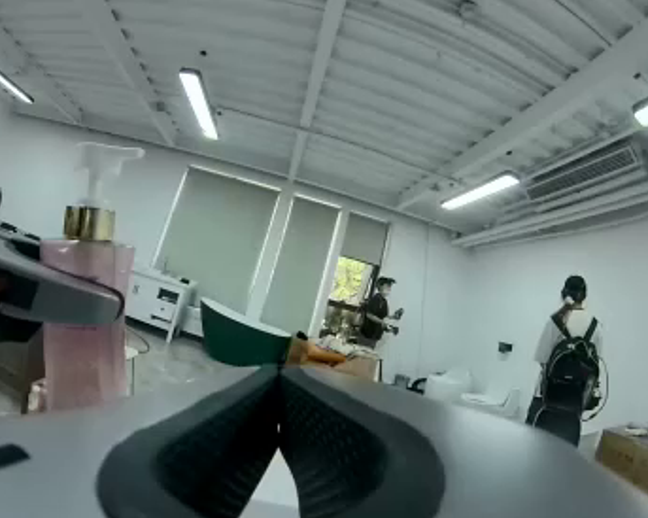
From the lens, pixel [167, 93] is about 8.7 feet away.
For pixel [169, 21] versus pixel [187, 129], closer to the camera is pixel [169, 21].
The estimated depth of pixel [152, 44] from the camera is 6.1 feet.
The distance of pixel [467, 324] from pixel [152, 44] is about 17.4 feet.
